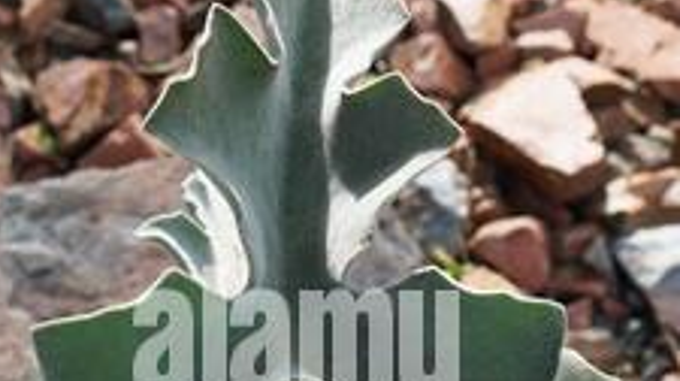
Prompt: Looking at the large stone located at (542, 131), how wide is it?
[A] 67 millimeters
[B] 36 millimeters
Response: A

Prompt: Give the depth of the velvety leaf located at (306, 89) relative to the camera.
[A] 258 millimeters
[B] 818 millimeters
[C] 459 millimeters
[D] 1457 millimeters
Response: B

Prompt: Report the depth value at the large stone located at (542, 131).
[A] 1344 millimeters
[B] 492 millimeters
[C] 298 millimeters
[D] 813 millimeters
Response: A

